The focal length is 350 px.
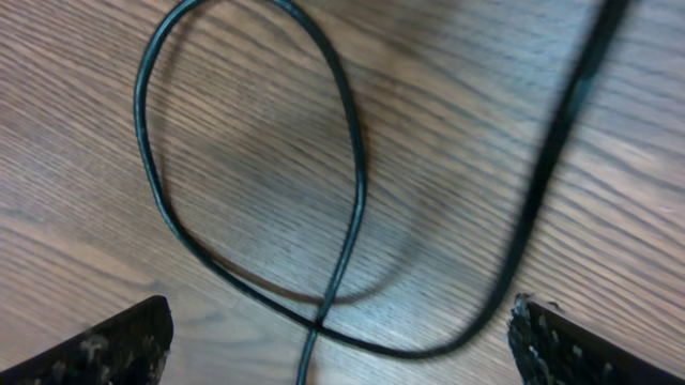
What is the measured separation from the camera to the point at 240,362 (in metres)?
0.202

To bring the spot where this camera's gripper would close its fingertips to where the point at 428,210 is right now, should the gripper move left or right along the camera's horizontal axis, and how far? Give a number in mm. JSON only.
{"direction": "right", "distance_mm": 38}

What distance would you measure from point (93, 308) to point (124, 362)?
17.2 cm

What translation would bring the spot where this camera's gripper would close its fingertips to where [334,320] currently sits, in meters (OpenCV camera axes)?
(-0.004, 0.032, 0.085)

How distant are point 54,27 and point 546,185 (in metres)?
0.228

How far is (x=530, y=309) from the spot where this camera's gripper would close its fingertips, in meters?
0.048

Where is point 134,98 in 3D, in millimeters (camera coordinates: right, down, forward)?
(-96, -44, 159)

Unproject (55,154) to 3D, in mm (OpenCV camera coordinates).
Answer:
(-151, -20, 180)

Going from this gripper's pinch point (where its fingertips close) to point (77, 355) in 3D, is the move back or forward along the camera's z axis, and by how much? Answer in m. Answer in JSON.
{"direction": "back", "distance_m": 0.032}

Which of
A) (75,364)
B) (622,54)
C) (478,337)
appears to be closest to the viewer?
(75,364)

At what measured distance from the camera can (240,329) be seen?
7.64 inches

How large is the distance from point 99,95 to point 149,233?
0.238 ft

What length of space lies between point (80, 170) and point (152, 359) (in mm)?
141

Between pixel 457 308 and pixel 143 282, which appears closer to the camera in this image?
pixel 457 308

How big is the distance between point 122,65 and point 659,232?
9.49 inches

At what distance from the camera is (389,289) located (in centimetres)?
16.9

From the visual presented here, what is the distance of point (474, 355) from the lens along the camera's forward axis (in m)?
0.171

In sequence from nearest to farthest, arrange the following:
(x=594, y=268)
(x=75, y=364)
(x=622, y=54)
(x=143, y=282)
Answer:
(x=75, y=364), (x=622, y=54), (x=594, y=268), (x=143, y=282)

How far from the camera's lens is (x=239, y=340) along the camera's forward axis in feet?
0.646

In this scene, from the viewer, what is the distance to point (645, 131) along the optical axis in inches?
5.04

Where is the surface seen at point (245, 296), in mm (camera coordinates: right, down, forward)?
(-52, 56, 186)

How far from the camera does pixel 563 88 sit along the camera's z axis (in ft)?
0.422

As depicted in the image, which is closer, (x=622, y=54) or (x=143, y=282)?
(x=622, y=54)

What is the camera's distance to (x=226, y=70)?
15.0 centimetres

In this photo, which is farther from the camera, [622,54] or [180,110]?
[180,110]

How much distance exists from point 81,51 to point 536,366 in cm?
21.3

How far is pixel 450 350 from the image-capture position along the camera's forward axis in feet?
0.568
